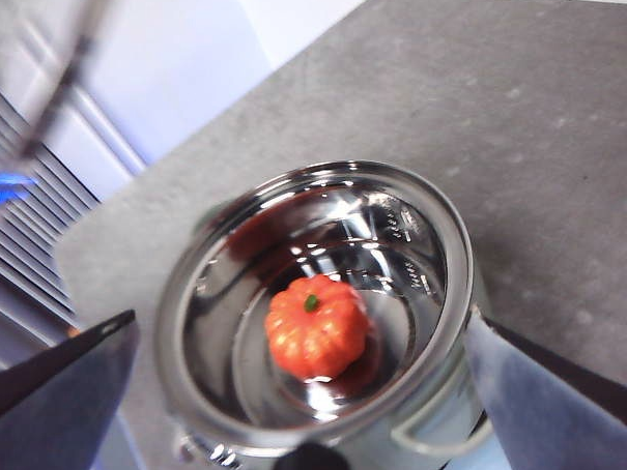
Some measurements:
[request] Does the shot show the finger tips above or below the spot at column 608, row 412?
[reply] In the shot, the finger tips are above the spot at column 608, row 412.
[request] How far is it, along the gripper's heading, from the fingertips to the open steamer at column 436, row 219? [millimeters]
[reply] 200 mm from the fingertips.
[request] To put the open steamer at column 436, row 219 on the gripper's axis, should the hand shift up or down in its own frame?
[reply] In the gripper's frame, the vertical direction toward the open steamer at column 436, row 219 is down.
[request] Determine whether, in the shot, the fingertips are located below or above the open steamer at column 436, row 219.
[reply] The fingertips appear below the open steamer at column 436, row 219 in the shot.
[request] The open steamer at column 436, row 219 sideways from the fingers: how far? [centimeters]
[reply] 9.6 cm right to line up with the open steamer at column 436, row 219.
